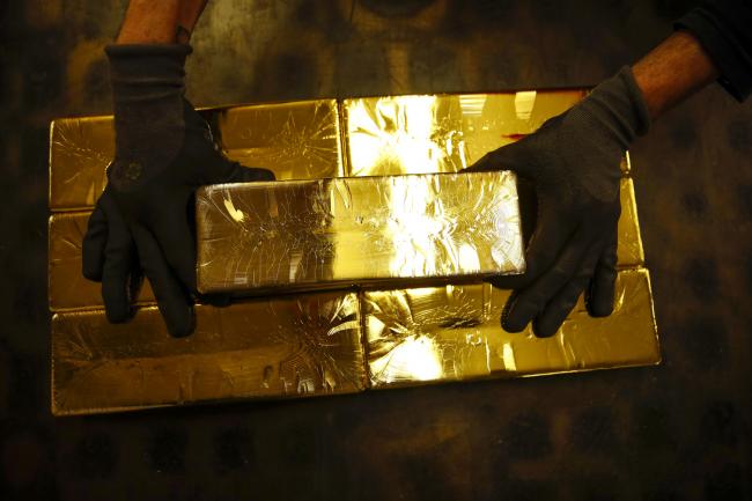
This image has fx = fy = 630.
| width (the gray work glove @ (153,185)) | 12.3 cm |
| the gray work glove @ (153,185) tip-to-tip length | 21.6 cm |
| the gray work glove @ (153,185) z distance from camera | 45.8 cm |
